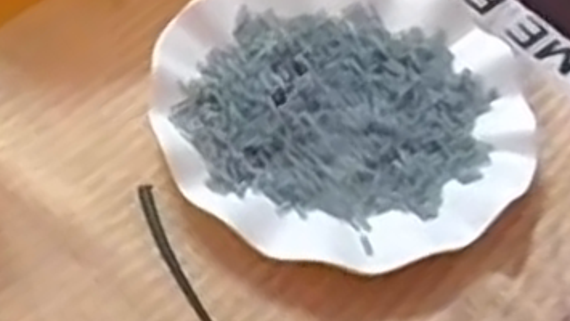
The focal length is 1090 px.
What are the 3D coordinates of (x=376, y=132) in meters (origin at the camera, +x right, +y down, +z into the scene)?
(0.045, -0.014, 0.550)

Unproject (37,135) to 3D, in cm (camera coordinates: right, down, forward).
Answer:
(-12.4, -1.3, 53.8)

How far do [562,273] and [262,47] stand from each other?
0.604 feet

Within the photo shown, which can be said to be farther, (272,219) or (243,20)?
(243,20)

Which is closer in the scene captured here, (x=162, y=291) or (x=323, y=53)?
(x=162, y=291)

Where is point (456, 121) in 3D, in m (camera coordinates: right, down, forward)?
(0.087, -0.020, 0.561)

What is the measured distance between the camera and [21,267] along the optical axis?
494mm

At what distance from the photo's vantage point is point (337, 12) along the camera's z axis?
579mm

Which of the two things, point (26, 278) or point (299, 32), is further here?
point (299, 32)

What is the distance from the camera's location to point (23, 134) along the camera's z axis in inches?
21.16

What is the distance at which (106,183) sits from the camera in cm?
52.5

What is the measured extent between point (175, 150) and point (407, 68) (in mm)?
134

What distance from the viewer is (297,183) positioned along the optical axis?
1.722 ft

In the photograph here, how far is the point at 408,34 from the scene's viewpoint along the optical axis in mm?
580

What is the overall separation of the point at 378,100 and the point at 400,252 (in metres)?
0.085

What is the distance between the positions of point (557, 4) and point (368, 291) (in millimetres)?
1099

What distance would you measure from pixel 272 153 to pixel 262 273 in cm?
6.3

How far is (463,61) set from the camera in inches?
22.76

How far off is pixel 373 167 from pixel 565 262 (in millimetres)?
101

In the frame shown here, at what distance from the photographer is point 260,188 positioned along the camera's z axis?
0.518 m

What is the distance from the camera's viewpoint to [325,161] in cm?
53.5
